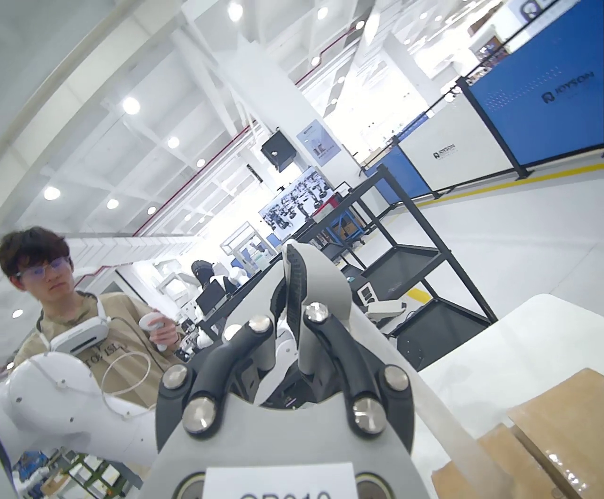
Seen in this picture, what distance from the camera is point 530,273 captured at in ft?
4.09

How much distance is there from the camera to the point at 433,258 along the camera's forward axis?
718 millimetres

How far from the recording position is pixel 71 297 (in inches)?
28.12

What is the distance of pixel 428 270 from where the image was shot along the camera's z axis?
70.8 cm

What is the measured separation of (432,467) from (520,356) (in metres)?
0.29

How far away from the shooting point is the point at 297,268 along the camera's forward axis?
107 mm

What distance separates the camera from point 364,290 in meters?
0.41

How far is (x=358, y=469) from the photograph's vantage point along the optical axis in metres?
0.05

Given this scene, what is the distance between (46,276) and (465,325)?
1.46 meters

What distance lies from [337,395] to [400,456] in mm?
19

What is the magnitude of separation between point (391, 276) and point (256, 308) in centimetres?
83.3

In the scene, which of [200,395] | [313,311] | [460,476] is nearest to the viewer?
[200,395]

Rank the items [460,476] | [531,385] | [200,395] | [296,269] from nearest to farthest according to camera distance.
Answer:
[200,395]
[296,269]
[460,476]
[531,385]

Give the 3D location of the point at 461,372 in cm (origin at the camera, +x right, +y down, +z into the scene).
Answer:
(40.7, 29.0, 52.2)

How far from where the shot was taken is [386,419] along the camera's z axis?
5.8cm

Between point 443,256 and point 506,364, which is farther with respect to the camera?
point 443,256

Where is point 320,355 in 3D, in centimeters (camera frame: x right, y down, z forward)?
(1.0, 3.7, 8.0)

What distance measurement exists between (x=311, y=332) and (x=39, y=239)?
3.094 ft

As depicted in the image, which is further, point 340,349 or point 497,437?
point 497,437

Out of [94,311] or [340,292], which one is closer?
[340,292]

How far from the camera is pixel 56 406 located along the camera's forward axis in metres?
0.30

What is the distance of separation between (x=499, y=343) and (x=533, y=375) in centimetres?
10.8

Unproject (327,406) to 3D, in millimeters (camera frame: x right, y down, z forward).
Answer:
(9, 41, 60)
